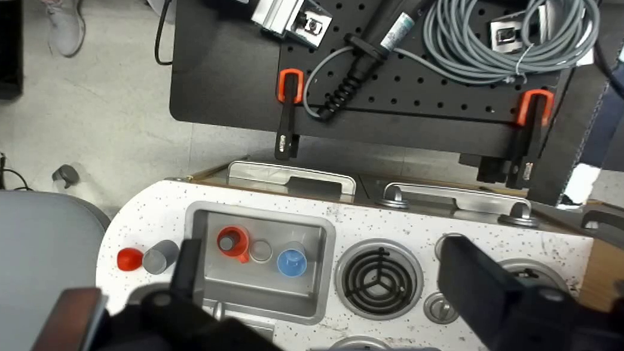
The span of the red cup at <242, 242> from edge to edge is 5.6 centimetres.
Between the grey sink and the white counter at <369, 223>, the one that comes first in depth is the white counter.
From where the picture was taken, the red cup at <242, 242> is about 74.7 centimetres away.
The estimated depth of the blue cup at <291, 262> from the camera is 71.0 centimetres.
